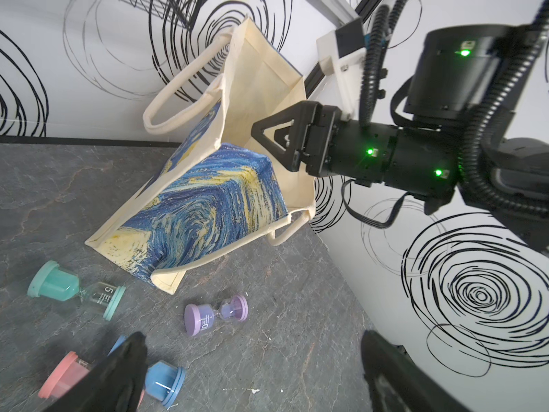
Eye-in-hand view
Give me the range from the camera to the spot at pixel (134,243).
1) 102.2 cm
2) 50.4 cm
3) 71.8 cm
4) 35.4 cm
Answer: 4) 35.4 cm
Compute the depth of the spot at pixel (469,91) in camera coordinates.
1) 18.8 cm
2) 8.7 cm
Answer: 1) 18.8 cm
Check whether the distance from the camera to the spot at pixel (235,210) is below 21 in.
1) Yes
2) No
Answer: 1) Yes
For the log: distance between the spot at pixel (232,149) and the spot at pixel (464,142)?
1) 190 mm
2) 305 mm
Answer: 1) 190 mm
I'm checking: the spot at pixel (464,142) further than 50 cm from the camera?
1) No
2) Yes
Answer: 1) No
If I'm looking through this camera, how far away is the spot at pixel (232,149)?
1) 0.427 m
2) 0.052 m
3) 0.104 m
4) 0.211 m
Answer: 4) 0.211 m
